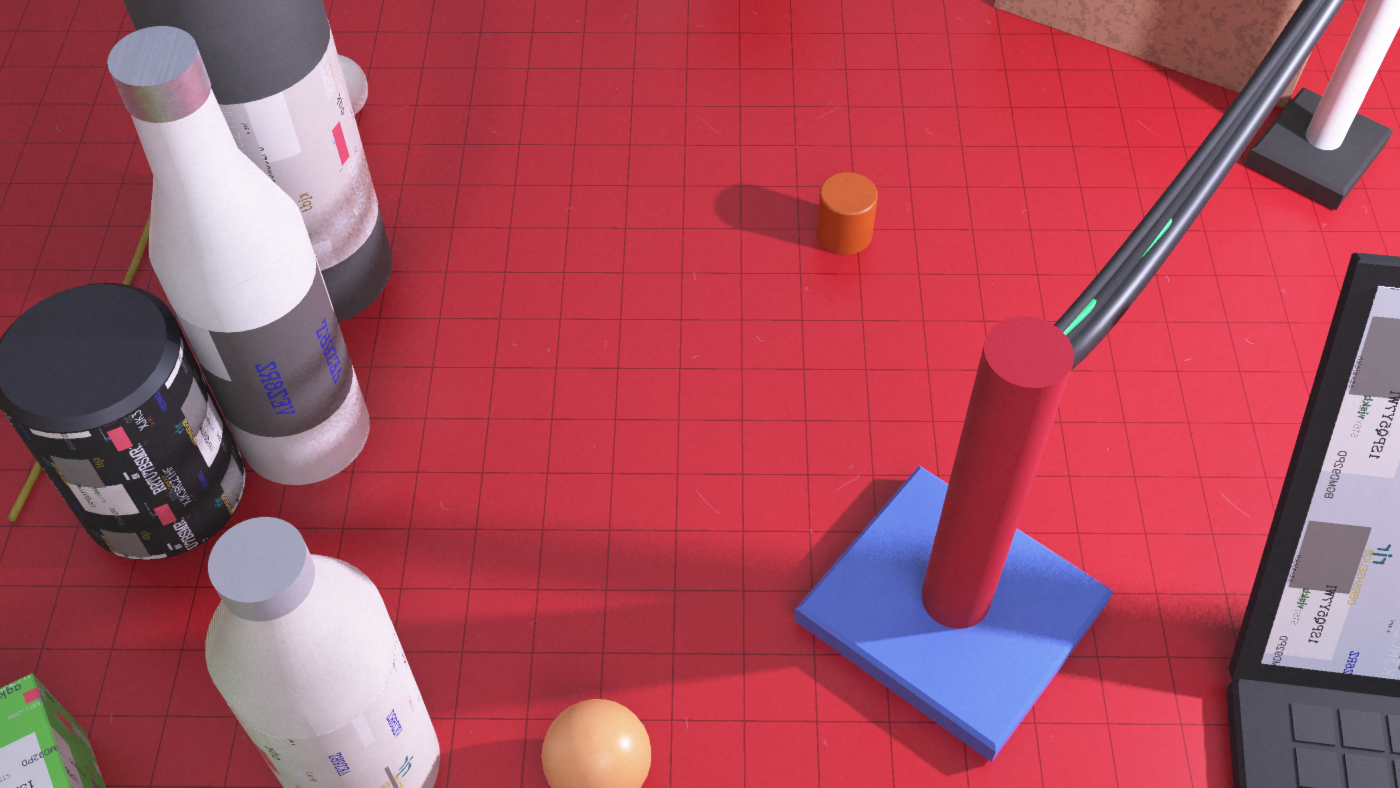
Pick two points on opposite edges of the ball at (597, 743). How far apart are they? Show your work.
True size ≈ 4.1 cm
Edge pixels: (543, 743), (649, 743)
Apparent size = 649 − 543 = 106 px
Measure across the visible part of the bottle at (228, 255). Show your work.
True size ≈ 5.8 cm
Edge pixels: (163, 287), (302, 221)
Apparent size = √((302 − 163)² + (287 − 221)²) = 154 px
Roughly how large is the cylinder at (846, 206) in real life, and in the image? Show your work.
True size ≈ 4.0 cm
Edge pixels: (840, 253), (851, 173)
Apparent size = √((851 − 840)² + (253 − 173)²) = 81 px
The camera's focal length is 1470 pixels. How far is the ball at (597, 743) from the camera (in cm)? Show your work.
Distance from the camera = focal length × true size ÷ apparent size = 1470 × 4.1 ÷ 106 = 56.9 cm
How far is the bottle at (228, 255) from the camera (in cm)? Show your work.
Distance from the camera = focal length × true size ÷ apparent size = 1470 × 5.8 ÷ 154 = 55.4 cm
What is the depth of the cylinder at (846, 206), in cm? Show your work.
Distance from the camera = focal length × true size ÷ apparent size = 1470 × 4.0 ÷ 81 = 72.6 cm
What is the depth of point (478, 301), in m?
0.734
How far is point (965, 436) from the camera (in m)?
0.515
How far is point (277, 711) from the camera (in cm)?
47.9
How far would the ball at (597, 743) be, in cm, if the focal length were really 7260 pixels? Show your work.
Distance from the camera = focal length × true size ÷ apparent size = 7260 × 4.1 ÷ 106 = 280.8 cm
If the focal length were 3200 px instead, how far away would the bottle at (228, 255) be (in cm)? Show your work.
Distance from the camera = focal length × true size ÷ apparent size = 3200 × 5.8 ÷ 154 = 120.5 cm
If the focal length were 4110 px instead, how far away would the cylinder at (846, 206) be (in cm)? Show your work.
Distance from the camera = focal length × true size ÷ apparent size = 4110 × 4.0 ÷ 81 = 203.0 cm
